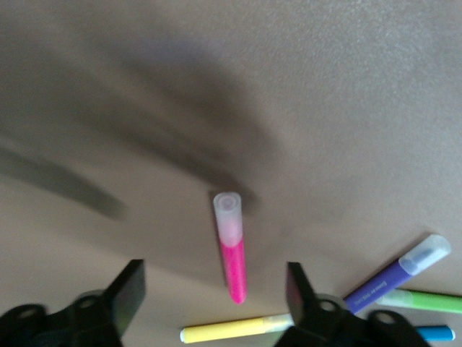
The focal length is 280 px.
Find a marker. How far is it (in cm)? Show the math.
Location: (434, 249)
Opposite edges: (391, 264), (403, 283)
Apparent size = √((403 - 391)² + (283 - 264)²) = 22 px
Physical size ≈ 1.7 cm
Depth = focal length · physical size / apparent size = 280 · 1.7 / 22 = 21.6 cm
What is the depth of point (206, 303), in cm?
26.9
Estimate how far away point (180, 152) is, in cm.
13.9
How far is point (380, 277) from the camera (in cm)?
23.5
